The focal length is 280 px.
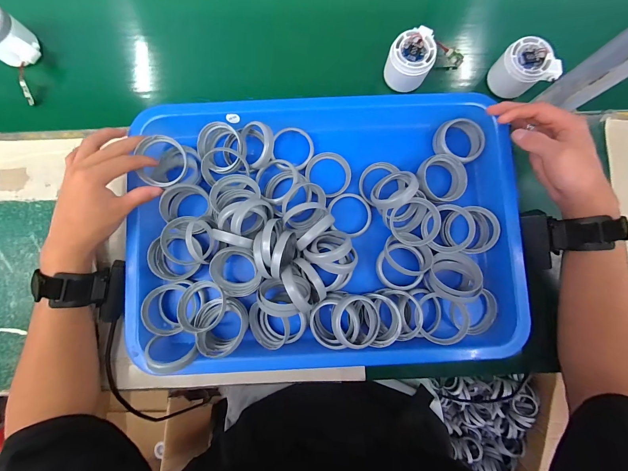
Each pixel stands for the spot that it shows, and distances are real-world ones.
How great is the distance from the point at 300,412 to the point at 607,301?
42.2 centimetres

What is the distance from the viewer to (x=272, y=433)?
433mm

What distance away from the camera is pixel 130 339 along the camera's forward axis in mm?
324

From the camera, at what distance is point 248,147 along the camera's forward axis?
38.3 centimetres

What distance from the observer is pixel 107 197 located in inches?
11.73

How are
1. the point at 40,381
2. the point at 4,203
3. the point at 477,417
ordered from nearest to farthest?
1. the point at 40,381
2. the point at 4,203
3. the point at 477,417

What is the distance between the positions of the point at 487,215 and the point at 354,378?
10.34 inches

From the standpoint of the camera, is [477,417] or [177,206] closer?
[177,206]

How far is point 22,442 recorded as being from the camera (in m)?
0.28

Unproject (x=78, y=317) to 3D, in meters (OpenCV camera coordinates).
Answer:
(-0.264, 0.092, 0.313)

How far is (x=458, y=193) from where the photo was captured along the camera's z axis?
358 mm

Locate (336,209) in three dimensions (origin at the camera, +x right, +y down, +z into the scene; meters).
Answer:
(0.030, -0.034, 0.368)

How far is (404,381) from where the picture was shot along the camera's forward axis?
0.49 m

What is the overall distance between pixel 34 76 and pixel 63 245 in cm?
30.9

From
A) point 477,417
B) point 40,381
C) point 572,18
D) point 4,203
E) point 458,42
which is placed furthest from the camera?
point 477,417

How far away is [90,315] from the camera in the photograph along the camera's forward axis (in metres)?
0.33

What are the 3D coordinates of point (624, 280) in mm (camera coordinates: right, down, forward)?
(326, 48, 293)

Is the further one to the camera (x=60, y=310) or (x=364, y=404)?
(x=364, y=404)

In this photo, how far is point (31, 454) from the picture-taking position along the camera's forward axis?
0.26m

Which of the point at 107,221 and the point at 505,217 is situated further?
the point at 505,217

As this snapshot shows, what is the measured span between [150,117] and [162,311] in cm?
24.2

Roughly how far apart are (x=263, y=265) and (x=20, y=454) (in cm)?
27.7

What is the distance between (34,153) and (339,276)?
17.74 inches
